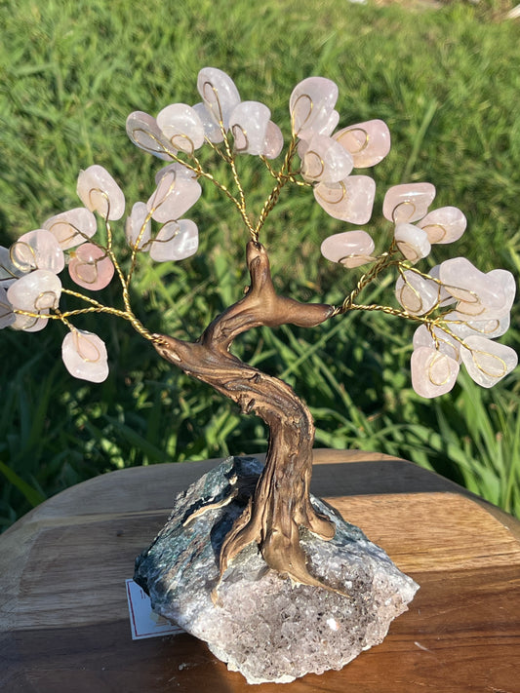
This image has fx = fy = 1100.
i need the depth for the pale pink stone at column 218, row 94
Tell me briefly.
I'd estimate 418 mm.
How far is the rocky base at column 260, row 596 from where the picture was taken? Tell me briefly.
The camera is 449 mm from the rocky base at column 260, row 596.
Estimate the depth separation of pixel column 420, row 510 relative to pixel column 263, row 548. Tell me briefly.
Looks like 95 mm.
How far off is pixel column 333, row 187 from whoever took this picture? Tell me briefly.
The camera is 418 mm from pixel column 333, row 187.
Under 270 mm from the camera, pixel column 352, row 239?
no
